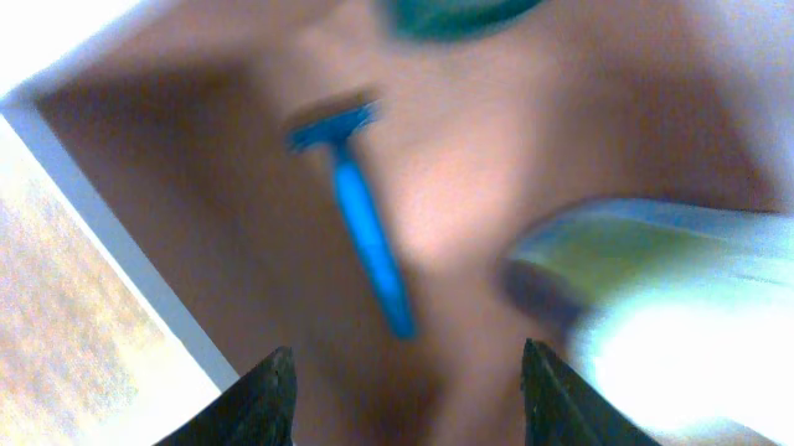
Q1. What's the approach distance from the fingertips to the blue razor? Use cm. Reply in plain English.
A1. 12.6 centimetres more.

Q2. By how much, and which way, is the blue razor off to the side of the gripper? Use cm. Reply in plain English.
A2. Looks like 2.7 centimetres to the left.

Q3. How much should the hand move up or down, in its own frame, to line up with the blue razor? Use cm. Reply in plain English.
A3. Go 3.6 centimetres up.

